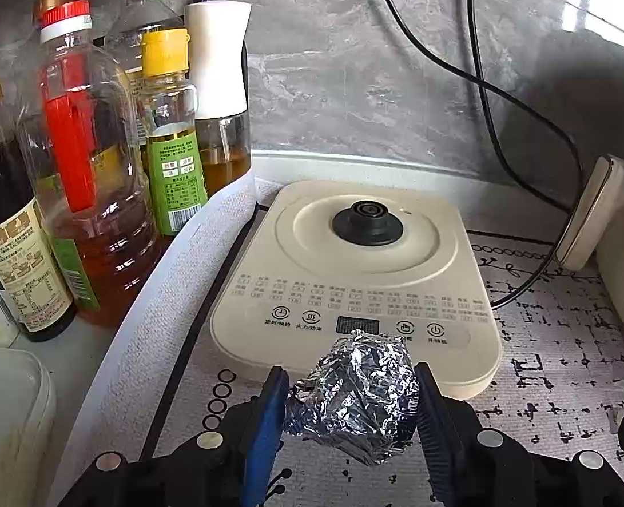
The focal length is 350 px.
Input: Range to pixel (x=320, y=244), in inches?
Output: 10.2 in
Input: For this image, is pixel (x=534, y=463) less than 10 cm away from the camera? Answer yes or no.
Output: Yes
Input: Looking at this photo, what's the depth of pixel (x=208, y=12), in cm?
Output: 21.6 cm
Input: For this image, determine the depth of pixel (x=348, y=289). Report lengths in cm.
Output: 21.9 cm
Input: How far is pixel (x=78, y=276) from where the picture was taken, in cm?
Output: 19.5 cm
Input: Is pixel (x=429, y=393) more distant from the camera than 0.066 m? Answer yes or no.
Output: Yes
